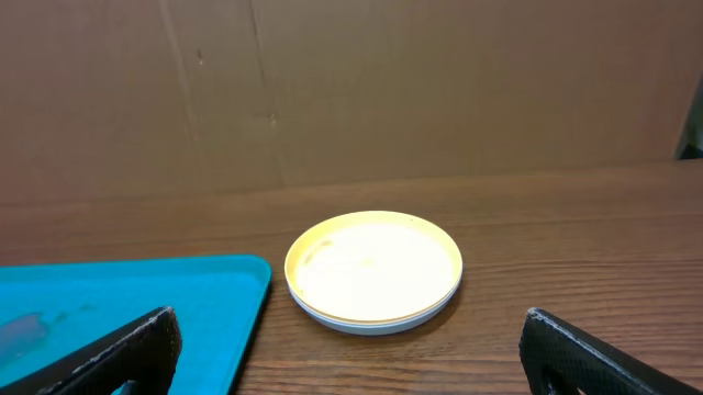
Input: Estimate how far from the lens the spot at pixel [506, 128] is. Use millimeters.
Output: 586 mm
Input: Estimate how far from the lens the spot at pixel [430, 368] is. Use millimeters.
Output: 288 mm
Input: Estimate how far from the lens the spot at pixel [572, 218] is. Use millimeters.
Output: 460 mm
Input: Estimate how far from the lens the spot at pixel [405, 123] is. Use millimeters.
Output: 593 mm
Input: Estimate how far from the lens the spot at pixel [367, 358] is. Use millimeters.
Output: 303 mm
